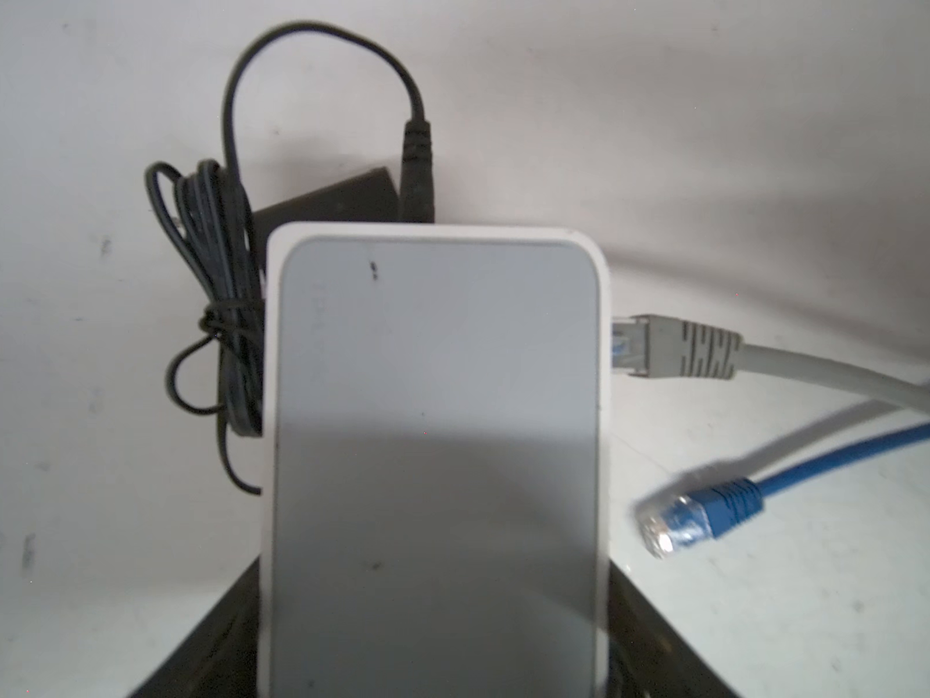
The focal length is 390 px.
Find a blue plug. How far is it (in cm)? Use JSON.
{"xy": [700, 513], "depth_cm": 14.0}
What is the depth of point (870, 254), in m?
0.17
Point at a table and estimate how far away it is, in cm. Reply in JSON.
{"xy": [25, 362], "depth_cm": 13.1}
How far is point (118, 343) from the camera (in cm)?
13.5
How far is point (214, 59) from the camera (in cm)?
15.6
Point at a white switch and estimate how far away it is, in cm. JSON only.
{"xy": [435, 393], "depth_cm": 7.8}
